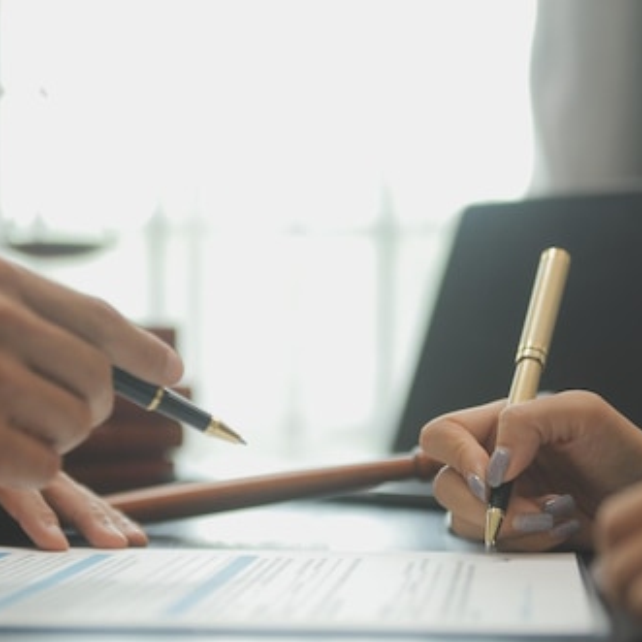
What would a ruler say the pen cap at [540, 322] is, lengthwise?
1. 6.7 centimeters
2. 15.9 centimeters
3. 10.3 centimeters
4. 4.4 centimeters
1
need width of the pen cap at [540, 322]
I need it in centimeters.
1.3 centimeters
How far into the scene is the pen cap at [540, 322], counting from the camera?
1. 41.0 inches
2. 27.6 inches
2
